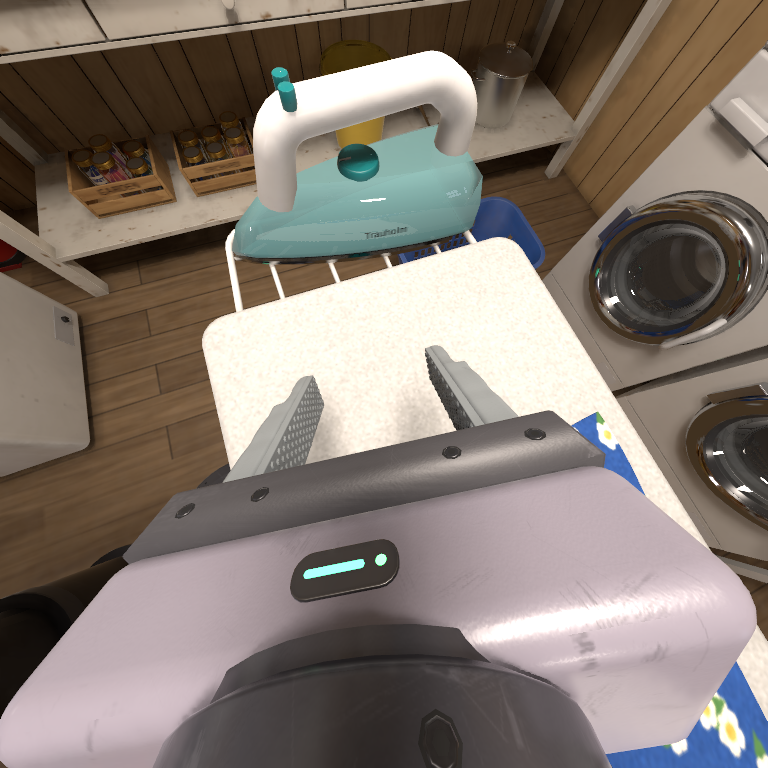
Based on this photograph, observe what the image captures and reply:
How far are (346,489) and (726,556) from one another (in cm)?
179.9

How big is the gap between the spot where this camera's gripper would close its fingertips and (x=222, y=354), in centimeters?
17.3

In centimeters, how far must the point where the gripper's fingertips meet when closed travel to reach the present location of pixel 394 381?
8.5

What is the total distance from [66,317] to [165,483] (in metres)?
0.779

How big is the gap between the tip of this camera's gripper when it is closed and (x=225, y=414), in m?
0.156

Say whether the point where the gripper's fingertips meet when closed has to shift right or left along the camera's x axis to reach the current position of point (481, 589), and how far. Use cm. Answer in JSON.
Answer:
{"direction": "right", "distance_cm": 2.2}

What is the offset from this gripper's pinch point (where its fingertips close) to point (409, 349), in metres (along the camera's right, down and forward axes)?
(0.034, -0.031, 0.093)

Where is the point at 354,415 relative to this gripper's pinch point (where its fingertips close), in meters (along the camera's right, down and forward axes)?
(-0.020, 0.034, 0.071)

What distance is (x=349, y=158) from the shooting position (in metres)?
0.260

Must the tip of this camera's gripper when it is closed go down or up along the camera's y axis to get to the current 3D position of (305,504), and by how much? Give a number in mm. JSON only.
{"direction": "down", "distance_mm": 33}

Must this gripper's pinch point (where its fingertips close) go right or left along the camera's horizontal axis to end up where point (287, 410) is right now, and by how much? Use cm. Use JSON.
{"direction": "left", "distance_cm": 4.2}

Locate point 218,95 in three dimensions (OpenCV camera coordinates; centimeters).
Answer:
(-75.1, -130.9, 123.0)

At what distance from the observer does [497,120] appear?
1329 mm

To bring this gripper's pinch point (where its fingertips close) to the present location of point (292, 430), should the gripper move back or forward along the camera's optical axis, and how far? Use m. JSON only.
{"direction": "back", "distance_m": 0.057}

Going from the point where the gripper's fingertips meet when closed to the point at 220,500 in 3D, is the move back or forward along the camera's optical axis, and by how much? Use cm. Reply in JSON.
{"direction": "back", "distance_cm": 11.4}

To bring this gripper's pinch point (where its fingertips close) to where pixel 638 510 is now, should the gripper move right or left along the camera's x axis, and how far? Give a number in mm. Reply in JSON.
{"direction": "right", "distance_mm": 49}

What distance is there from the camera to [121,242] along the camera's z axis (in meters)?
1.060

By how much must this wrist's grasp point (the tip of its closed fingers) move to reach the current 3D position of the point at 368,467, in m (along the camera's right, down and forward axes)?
(0.004, 0.026, -0.116)

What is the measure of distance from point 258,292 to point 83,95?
3.200 feet

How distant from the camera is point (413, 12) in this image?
1218mm
